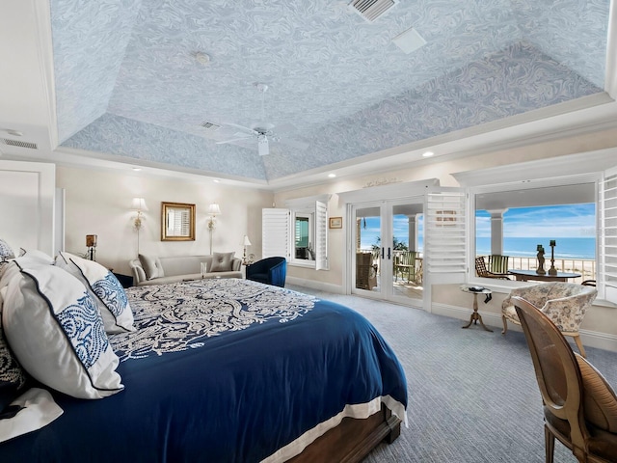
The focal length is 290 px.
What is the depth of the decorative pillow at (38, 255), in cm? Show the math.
Edge pixels: (19, 253), (53, 259)
Real span ≈ 21.4 cm
Span in pixels = sqrt((53 - 19)^2 + (259 - 253)^2) = 35 px
Distance from the camera = focal length * real span / span in pixels = 290 * 21.4 / 35 = 177.3 cm
